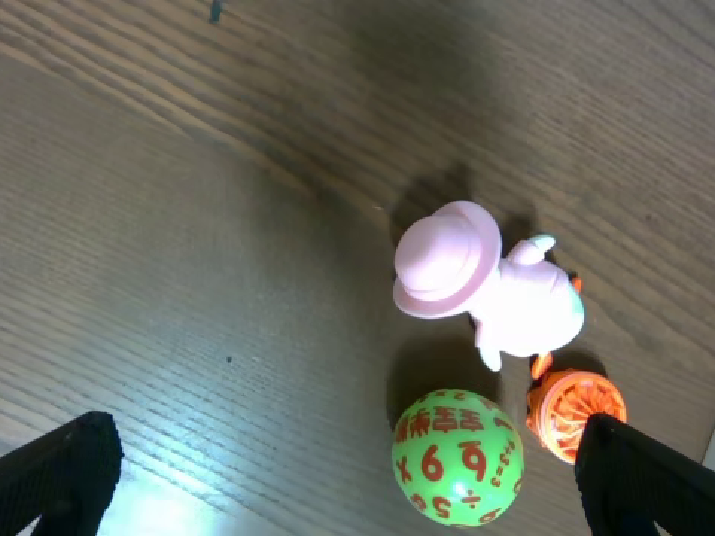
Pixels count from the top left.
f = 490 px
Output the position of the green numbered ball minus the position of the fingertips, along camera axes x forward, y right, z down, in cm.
(12.7, 5.6, 4.6)
